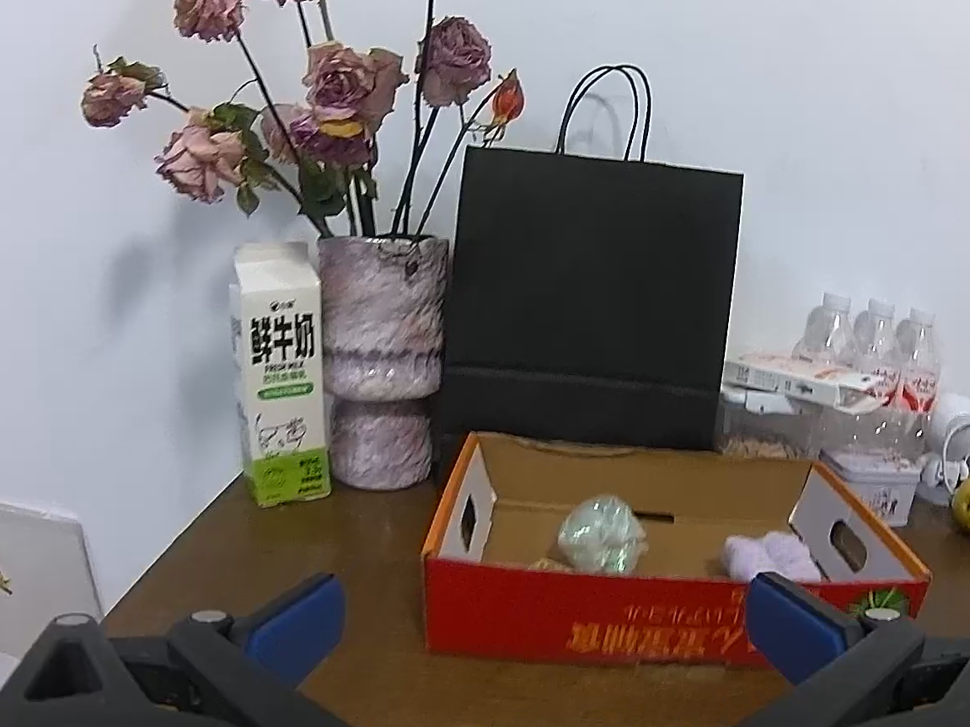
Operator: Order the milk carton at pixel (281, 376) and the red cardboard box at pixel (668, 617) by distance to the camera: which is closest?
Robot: red cardboard box
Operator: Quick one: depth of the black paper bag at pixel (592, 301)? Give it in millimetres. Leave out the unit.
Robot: 548
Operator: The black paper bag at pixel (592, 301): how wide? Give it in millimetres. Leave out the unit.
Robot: 253
